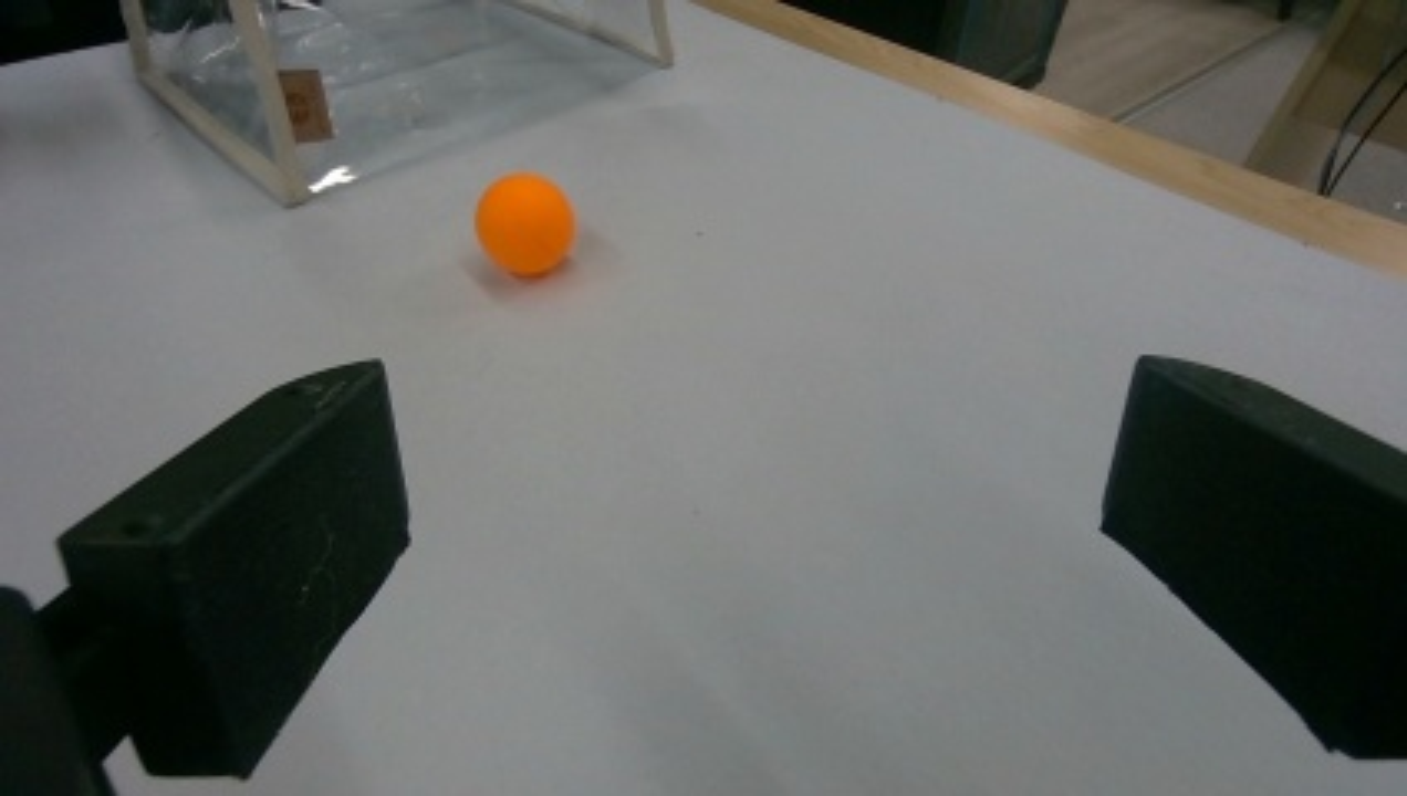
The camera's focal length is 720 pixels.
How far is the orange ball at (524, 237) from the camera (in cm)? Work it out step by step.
True size ≈ 4.0 cm
Opposite edges: (524, 174), (524, 276)
Apparent size = 276 - 174 = 102 px
Distance from the camera = focal length · true size / apparent size = 720 · 4.0 / 102 = 28.2 cm
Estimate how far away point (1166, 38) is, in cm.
226.5
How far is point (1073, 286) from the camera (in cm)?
30.3
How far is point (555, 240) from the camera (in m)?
0.29
